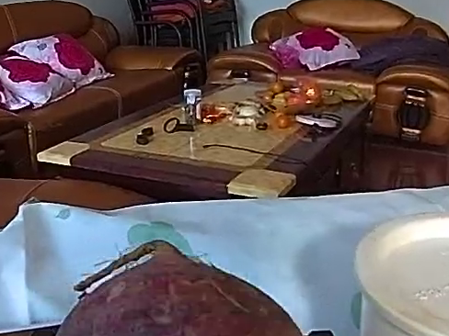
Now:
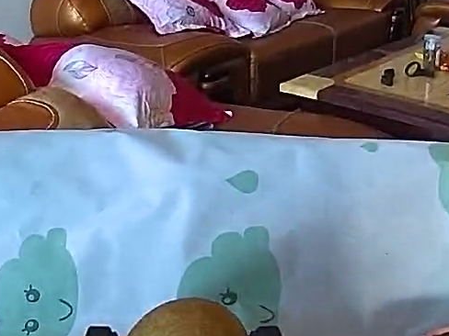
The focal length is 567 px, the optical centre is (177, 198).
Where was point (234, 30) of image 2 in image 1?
[14, 103]
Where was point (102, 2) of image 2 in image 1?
out of view
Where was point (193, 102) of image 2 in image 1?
out of view
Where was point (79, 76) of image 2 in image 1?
out of view
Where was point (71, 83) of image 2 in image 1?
out of view
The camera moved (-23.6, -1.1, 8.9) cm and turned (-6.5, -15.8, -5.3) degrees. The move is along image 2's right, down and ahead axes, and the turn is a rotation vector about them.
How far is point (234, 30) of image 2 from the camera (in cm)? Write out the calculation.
In image 1: (14, 103)
Lens distortion: too large to triangulate
Depth by eye ≈ 240.1 cm
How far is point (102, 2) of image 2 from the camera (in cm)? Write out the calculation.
In image 1: out of view, so can't triangulate
Depth by eye ≈ 233.6 cm
